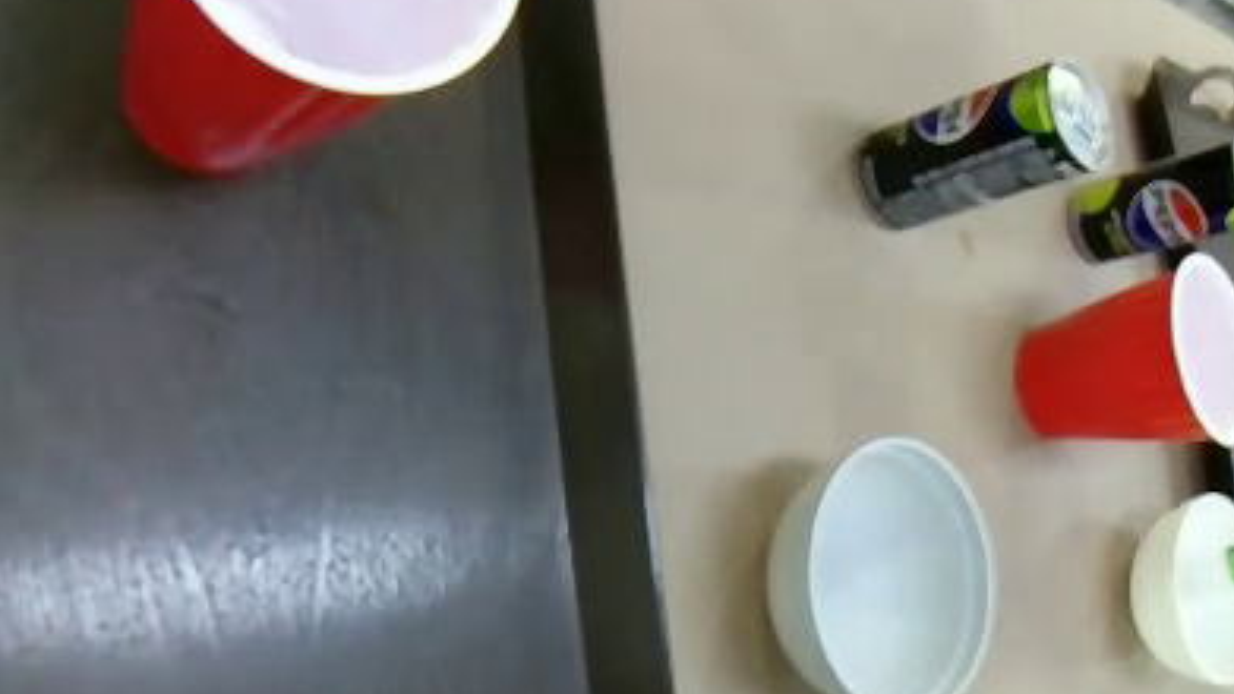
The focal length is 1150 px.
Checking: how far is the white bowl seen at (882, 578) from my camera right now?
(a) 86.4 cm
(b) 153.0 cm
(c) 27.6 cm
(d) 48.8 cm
(d) 48.8 cm
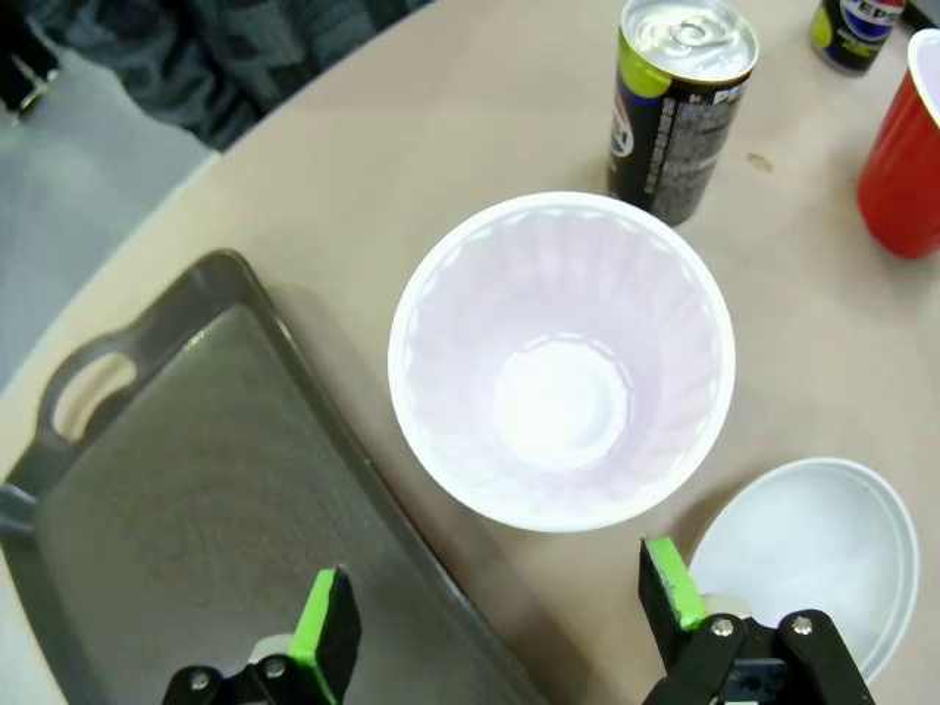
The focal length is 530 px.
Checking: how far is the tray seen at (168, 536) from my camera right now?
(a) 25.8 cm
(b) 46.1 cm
(a) 25.8 cm
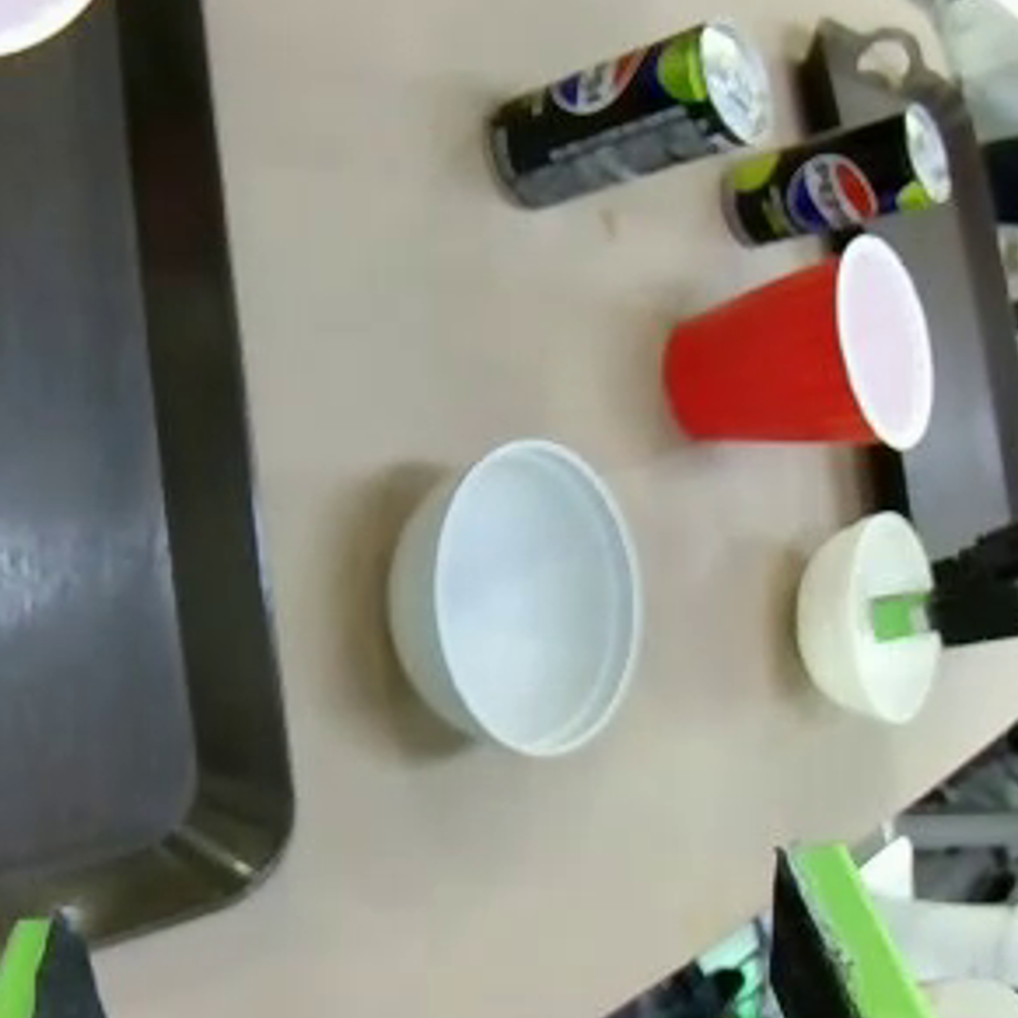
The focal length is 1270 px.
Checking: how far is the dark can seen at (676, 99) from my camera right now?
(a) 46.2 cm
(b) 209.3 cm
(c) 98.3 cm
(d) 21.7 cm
(a) 46.2 cm
